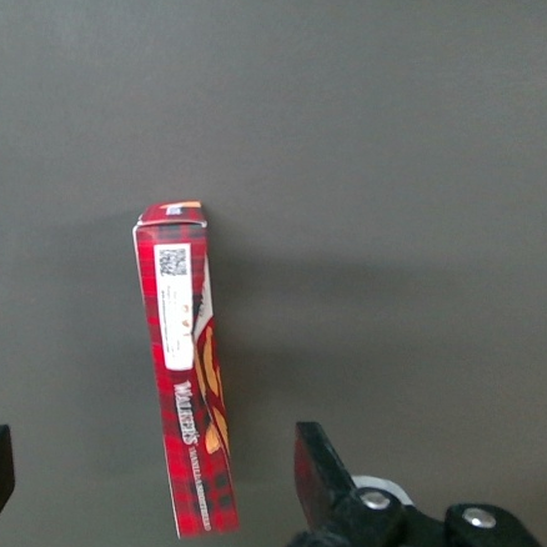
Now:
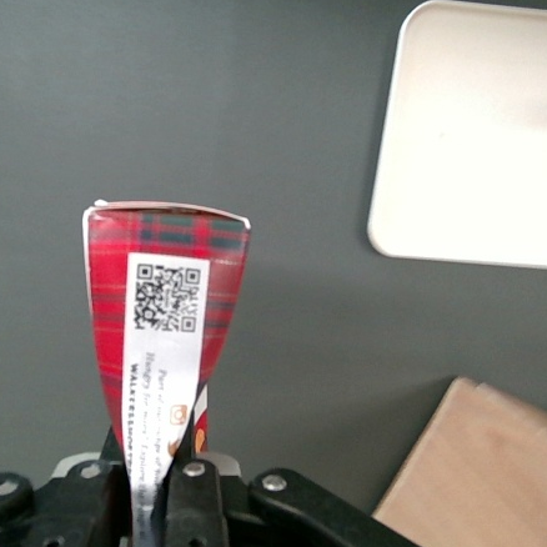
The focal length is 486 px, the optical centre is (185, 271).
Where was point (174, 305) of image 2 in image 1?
moved
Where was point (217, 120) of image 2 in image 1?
[370, 76]
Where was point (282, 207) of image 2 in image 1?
[464, 201]
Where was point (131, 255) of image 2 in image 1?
moved
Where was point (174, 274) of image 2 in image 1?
moved
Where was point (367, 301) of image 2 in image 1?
out of view
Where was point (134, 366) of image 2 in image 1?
moved
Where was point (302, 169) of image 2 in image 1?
[496, 141]
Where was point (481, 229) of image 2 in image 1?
out of view
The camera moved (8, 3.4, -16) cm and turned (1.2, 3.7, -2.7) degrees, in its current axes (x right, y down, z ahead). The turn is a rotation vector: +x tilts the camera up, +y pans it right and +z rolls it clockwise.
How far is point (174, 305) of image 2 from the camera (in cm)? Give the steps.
Match in image 1: it moved, so can't triangulate
Estimated depth ~ 11.3 cm
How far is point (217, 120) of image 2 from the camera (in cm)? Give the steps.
Match in image 1: (370, 76)
Lens distortion: small
Without the rotation = (370, 76) rotated by (-1.2, -3.7, 2.7) degrees = (342, 100)
Shift in x = 342 - 217 = 125 px
Pixels from centre = 342 - 185 = 157 px
Depth = (focal length * move right - pixels from centre * move ahead) / shift = (486 * 8 - 157 * (-16)) / 125 = (3888 - (-2512)) / 125 = 6400 / 125 = 51.2 cm
